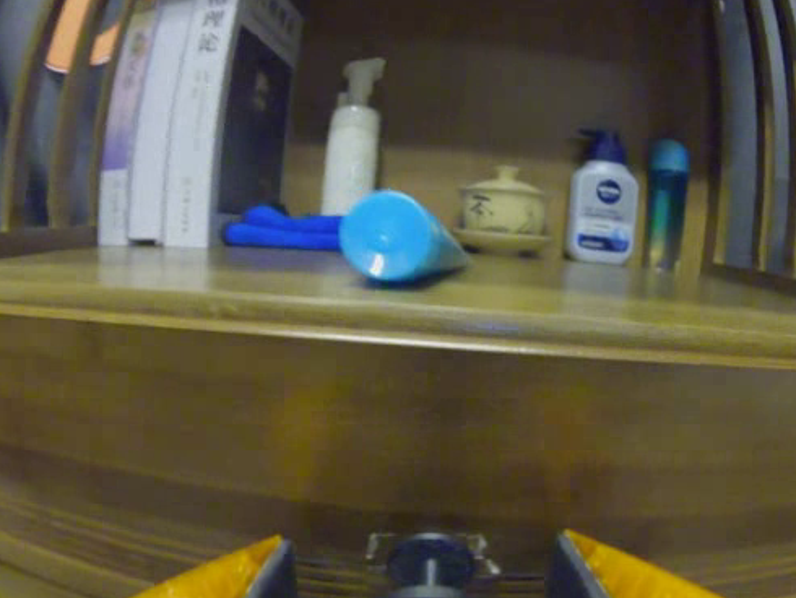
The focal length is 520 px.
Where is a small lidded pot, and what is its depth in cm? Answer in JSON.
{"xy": [504, 205], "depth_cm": 39.2}
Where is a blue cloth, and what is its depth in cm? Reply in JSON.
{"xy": [281, 228], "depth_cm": 34.6}
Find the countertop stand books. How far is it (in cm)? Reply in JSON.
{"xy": [197, 112], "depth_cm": 30.4}
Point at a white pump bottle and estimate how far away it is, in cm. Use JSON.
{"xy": [354, 147], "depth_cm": 41.2}
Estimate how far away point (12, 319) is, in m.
0.131
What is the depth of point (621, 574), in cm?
11.7
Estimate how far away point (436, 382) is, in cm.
13.3
